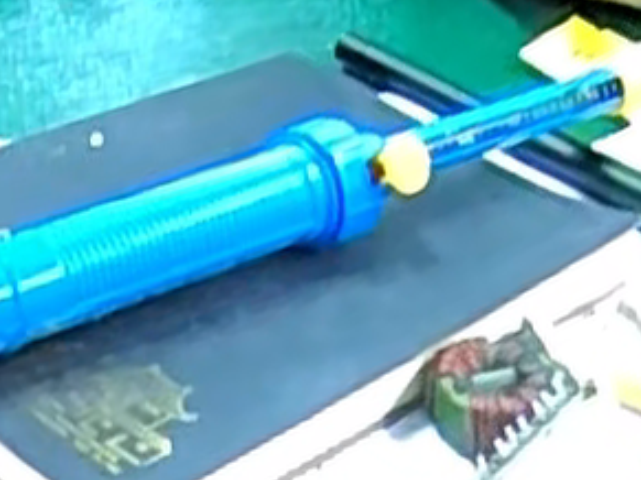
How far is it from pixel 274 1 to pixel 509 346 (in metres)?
0.26

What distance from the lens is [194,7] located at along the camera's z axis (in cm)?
61.8

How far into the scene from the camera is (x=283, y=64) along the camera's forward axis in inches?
22.23

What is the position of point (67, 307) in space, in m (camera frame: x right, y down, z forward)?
(-0.060, 0.016, 0.387)

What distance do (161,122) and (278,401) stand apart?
0.17 m

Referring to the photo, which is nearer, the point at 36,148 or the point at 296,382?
the point at 296,382

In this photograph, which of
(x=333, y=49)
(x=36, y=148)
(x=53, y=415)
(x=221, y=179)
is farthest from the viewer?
(x=333, y=49)

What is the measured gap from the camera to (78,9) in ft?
1.98

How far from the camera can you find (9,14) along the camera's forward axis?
0.59 metres

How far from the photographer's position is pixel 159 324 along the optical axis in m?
0.41

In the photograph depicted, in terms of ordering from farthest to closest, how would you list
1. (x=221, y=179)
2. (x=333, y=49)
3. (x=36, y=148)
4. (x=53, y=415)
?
(x=333, y=49) → (x=36, y=148) → (x=221, y=179) → (x=53, y=415)

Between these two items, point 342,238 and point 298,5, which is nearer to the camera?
point 342,238

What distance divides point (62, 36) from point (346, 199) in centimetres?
18.5

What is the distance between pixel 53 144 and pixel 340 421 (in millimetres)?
141

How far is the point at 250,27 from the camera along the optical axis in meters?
0.61

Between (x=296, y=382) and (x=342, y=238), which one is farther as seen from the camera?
(x=342, y=238)

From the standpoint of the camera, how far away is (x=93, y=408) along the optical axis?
0.38 m

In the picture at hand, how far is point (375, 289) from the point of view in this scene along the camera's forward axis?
0.45 meters

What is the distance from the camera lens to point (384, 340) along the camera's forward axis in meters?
0.42

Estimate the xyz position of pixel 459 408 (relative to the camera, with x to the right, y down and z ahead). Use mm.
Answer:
(34, 41, 408)

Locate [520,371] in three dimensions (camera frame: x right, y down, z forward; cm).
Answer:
(4.9, 3.2, 41.5)

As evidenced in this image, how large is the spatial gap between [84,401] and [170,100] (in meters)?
0.17

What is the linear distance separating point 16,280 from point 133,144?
0.14 m
